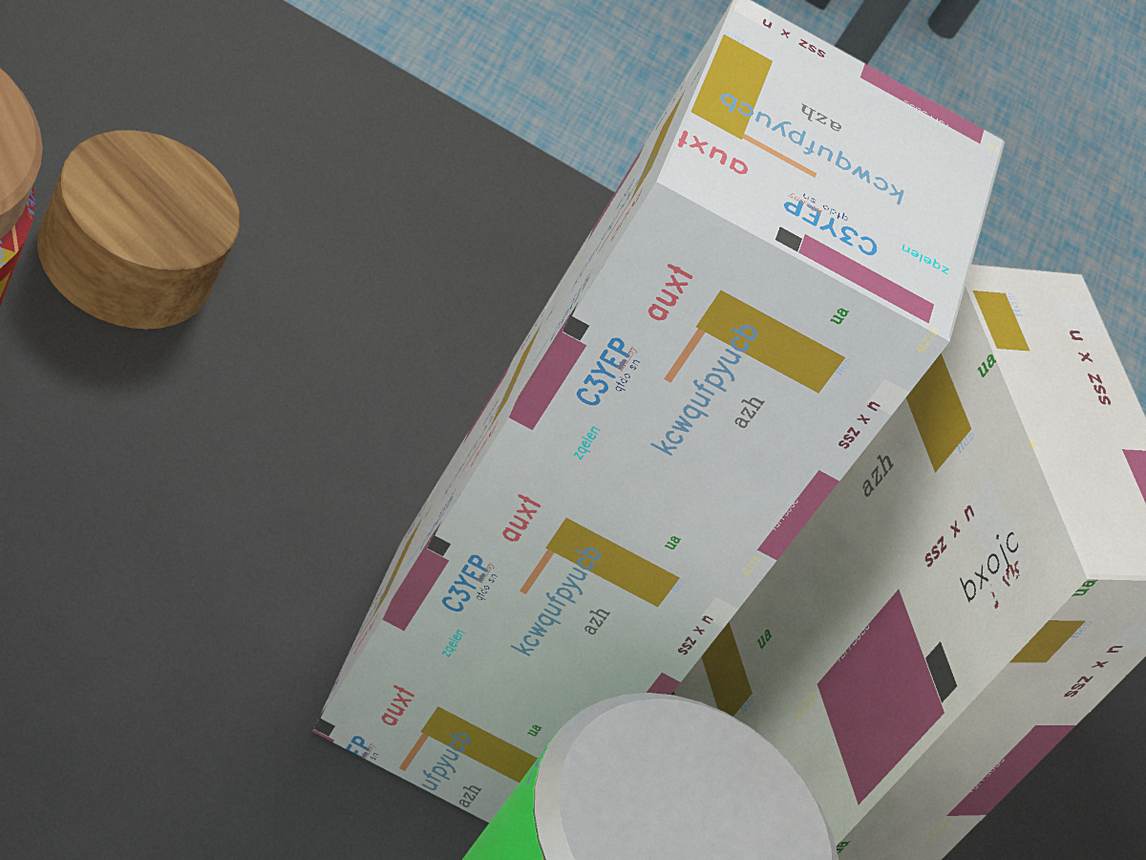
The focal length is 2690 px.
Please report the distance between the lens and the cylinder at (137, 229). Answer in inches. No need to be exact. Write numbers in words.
twenty-nine inches

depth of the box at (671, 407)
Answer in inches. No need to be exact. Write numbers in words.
twenty-three inches

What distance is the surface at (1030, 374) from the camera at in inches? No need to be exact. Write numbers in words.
twenty-five inches

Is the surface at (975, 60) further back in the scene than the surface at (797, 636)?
yep

